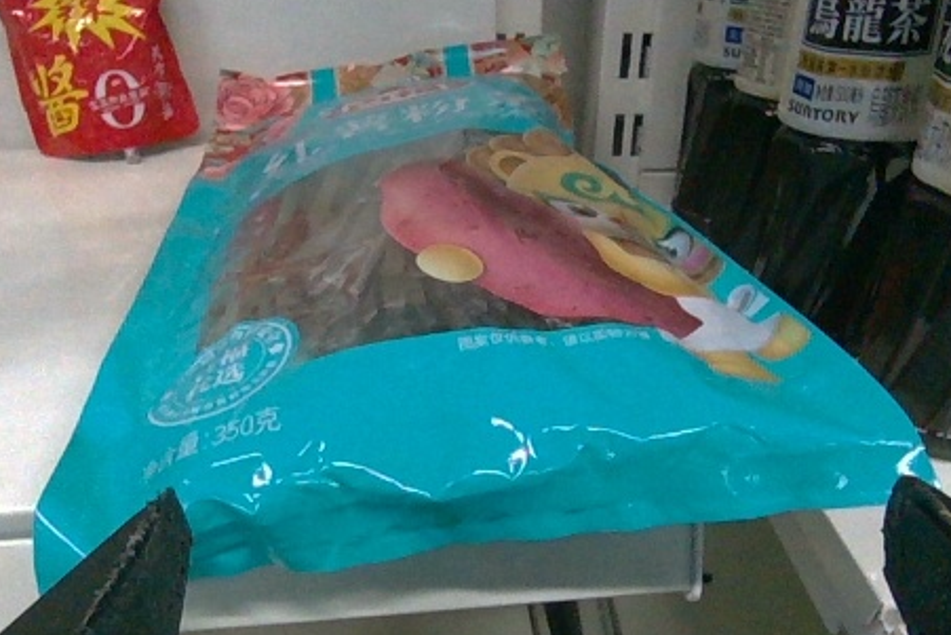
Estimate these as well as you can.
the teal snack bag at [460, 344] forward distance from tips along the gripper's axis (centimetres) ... 11.0
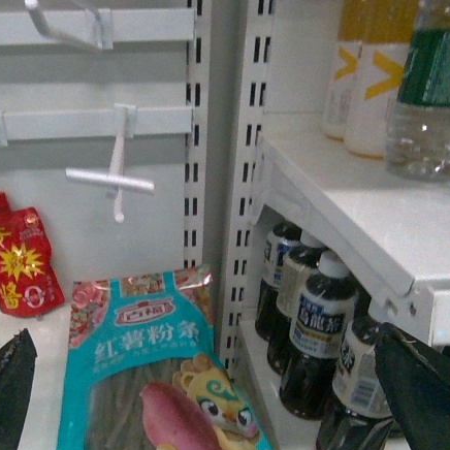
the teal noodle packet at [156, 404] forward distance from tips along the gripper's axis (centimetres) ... 19.4
